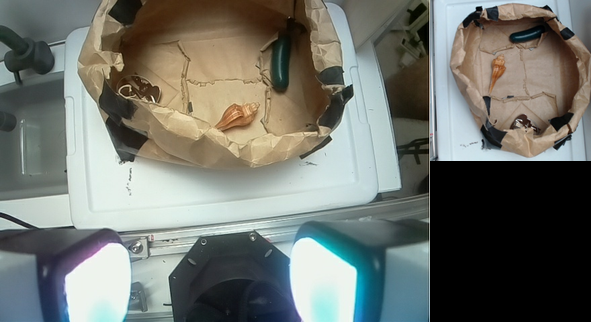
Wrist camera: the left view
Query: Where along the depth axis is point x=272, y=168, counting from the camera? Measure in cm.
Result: The depth is 28.8 centimeters.
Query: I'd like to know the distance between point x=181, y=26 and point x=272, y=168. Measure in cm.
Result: Around 23.1 centimeters.
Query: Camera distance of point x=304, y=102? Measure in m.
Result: 0.276 meters or so.
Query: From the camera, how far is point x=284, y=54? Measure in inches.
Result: Looks like 11.1 inches.
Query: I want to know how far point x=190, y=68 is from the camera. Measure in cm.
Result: About 29.9 centimeters.
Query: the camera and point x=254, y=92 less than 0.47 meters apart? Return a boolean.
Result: True
